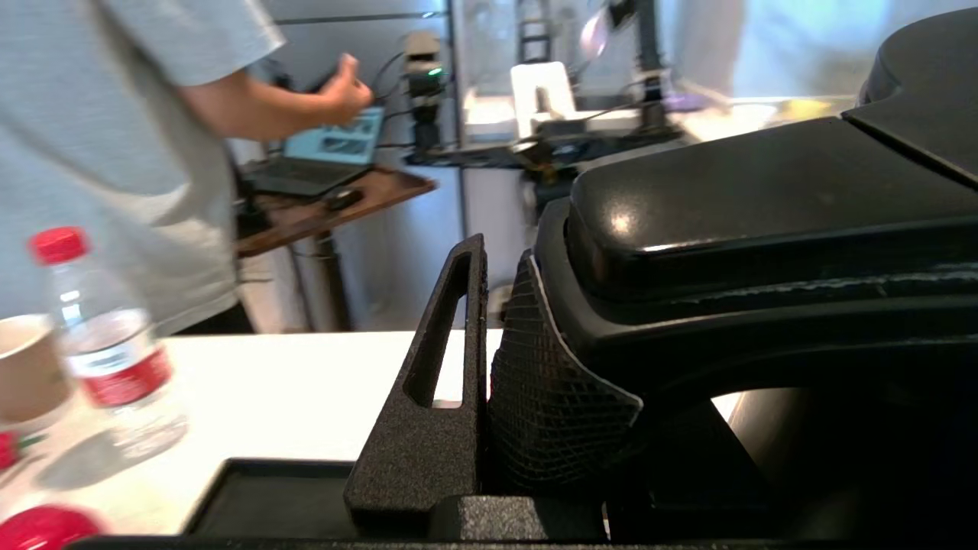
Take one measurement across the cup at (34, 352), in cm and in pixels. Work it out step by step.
Real span ≈ 10.2 cm
Opposite edges: (34, 315), (34, 418)
Span in the image = 418 - 315 = 103 px
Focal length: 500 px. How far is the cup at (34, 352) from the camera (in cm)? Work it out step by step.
Distance = focal length · real span / span in the image = 500 · 10.2 / 103 = 49.5 cm
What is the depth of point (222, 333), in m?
0.763
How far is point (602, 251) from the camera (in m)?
0.066
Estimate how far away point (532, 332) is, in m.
0.076
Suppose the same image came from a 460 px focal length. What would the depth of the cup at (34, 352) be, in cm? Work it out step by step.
Distance = focal length · real span / span in the image = 460 · 10.2 / 103 = 45.6 cm
